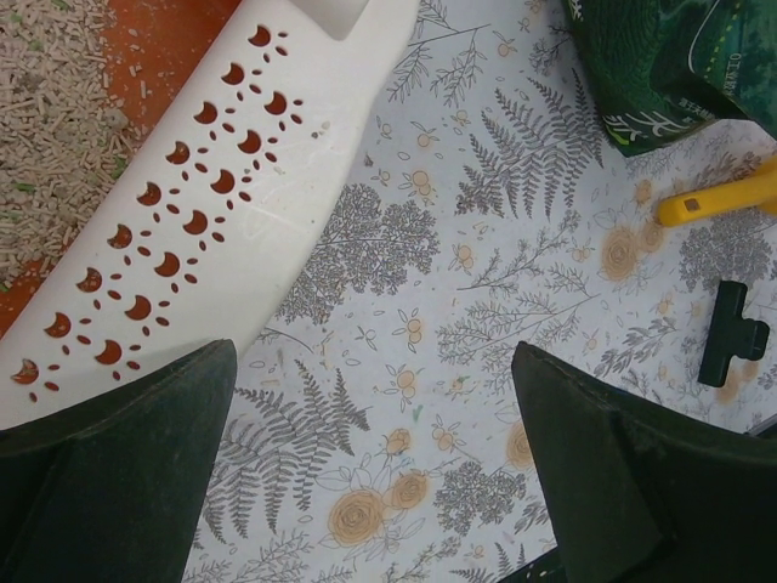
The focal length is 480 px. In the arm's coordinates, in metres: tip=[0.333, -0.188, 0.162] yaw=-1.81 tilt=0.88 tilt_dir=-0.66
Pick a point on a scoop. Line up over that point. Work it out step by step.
Scoop: at (722, 194)
Where the gripper would land: (268, 305)
Gap right in the picture ~ 0.367 m
Gap up in the picture ~ 0.079 m
Picture right, in the arm's axes = (cos(yaw), sin(yaw)) = (cos(-1.81), sin(-1.81)) = (-0.237, -0.972)
Picture up, in the arm's axes = (-sin(yaw), cos(yaw)) = (0.972, -0.237)
Move = gap right * picture right + gap up * picture up = 0.367 * (-0.237, -0.972) + 0.079 * (0.972, -0.237) = (-0.010, -0.375) m
Target = tip + move = (0.333, -0.188) + (-0.010, -0.375) = (0.323, -0.563) m
Length of the move = sqrt((-0.010)**2 + (-0.375)**2) = 0.375 m
Already lined up (within 0.02 m)? 0.375 >= 0.02, so no
